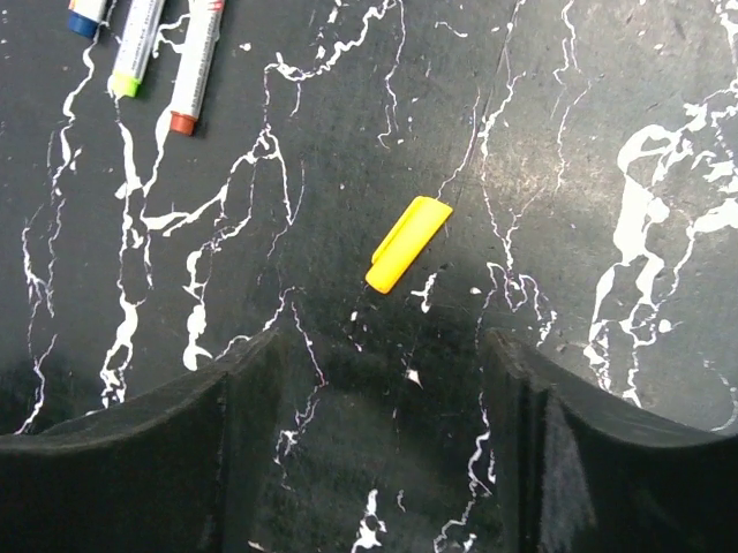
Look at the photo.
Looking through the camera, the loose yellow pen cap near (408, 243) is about 191 mm away.
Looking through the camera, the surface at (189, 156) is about 219 mm away.
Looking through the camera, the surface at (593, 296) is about 183 mm away.
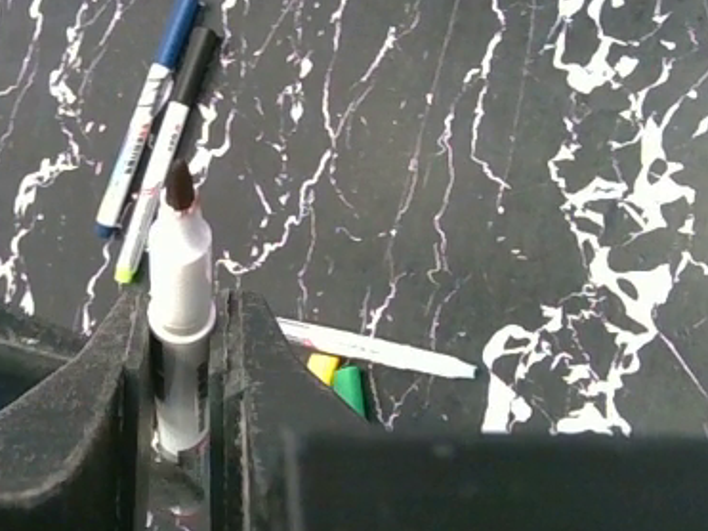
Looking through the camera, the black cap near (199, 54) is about 420 mm away.
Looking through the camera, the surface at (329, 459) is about 34 mm away.
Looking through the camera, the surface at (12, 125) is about 510 mm away.
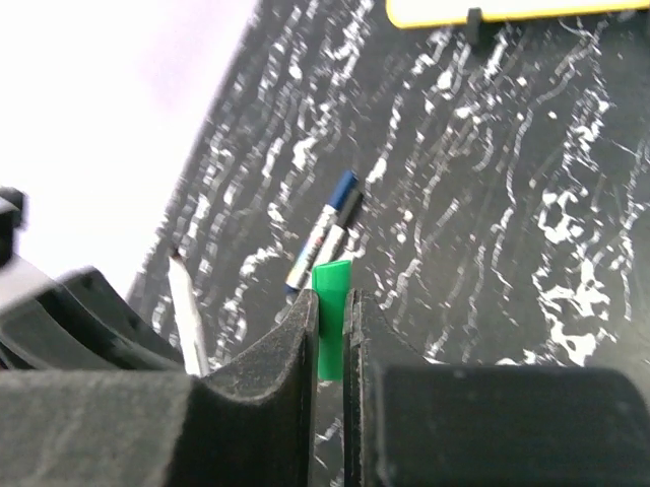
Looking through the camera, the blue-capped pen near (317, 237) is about 459 mm away.
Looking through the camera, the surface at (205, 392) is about 40 mm away.
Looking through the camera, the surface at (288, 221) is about 507 mm away.
